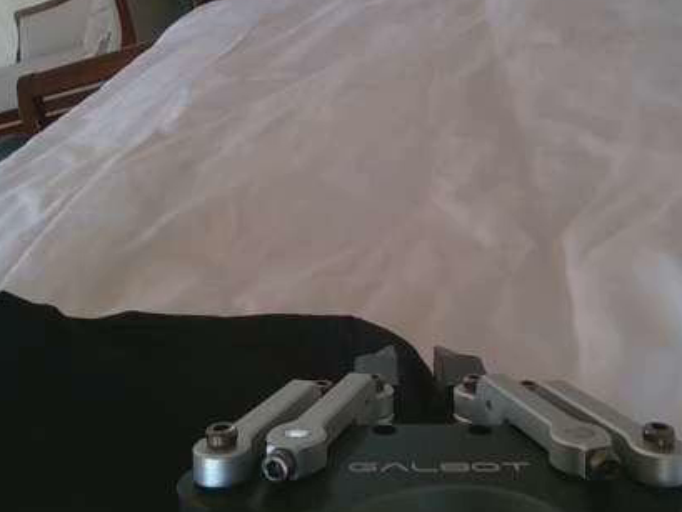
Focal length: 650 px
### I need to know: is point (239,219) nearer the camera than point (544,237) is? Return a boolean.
False

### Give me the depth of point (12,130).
Roughly 368 centimetres.

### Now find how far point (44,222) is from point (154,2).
Roughly 264 centimetres.

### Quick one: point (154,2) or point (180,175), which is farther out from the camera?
Point (154,2).

